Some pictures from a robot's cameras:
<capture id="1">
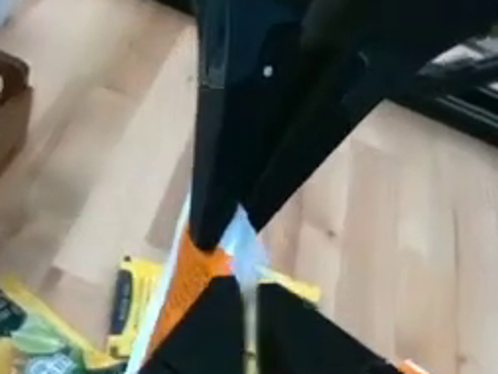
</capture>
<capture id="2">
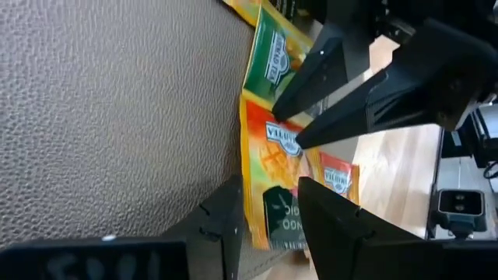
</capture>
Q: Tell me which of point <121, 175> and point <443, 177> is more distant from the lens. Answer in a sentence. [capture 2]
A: I'd go with point <443, 177>.
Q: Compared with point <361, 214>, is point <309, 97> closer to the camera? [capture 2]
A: No.
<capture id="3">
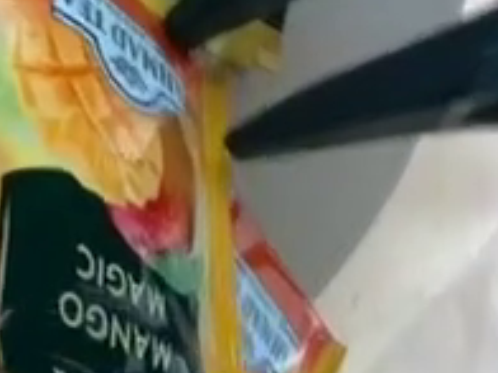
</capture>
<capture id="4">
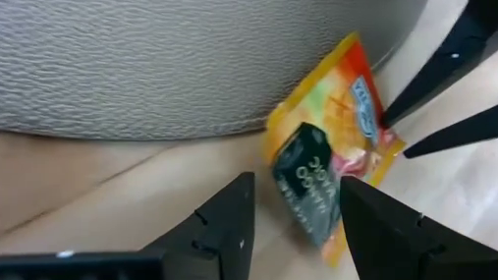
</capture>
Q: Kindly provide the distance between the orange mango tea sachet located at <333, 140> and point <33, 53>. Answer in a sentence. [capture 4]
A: I get 99 mm.
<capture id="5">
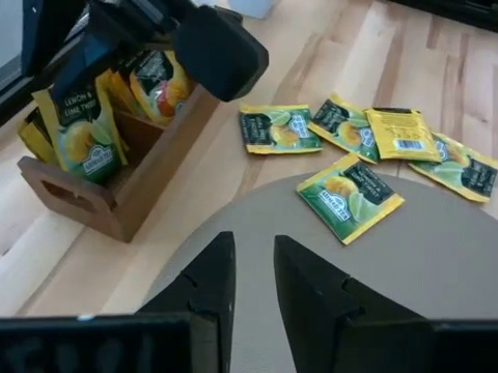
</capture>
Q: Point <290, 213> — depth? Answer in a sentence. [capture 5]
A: I'd say 291 mm.
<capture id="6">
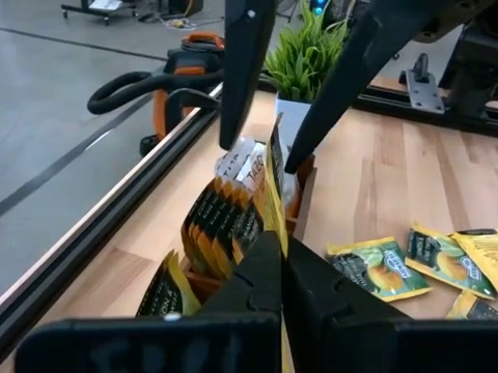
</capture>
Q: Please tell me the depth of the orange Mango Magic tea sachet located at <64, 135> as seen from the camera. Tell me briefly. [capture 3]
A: Roughly 107 mm.
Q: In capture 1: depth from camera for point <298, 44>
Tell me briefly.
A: About 136 mm from the camera.
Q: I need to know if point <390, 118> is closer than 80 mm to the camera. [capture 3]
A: No.
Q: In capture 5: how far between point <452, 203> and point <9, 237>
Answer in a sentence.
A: It's about 379 mm.
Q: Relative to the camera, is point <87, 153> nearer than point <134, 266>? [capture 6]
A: No.
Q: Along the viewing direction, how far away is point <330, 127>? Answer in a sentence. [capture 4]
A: The camera is 124 mm from point <330, 127>.
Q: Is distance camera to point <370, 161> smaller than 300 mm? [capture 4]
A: Yes.
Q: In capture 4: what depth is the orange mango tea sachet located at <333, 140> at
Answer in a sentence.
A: The camera is 124 mm from the orange mango tea sachet located at <333, 140>.
